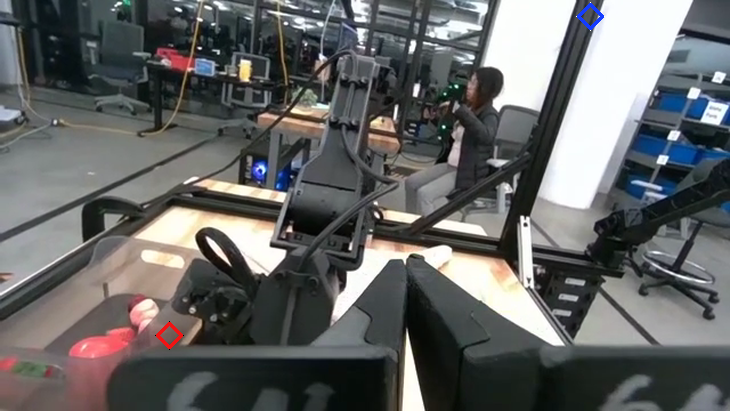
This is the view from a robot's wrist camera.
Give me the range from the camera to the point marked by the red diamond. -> 0.37 m
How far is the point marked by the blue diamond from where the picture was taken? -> 0.67 m
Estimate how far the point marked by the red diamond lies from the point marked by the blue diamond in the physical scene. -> 0.83 m
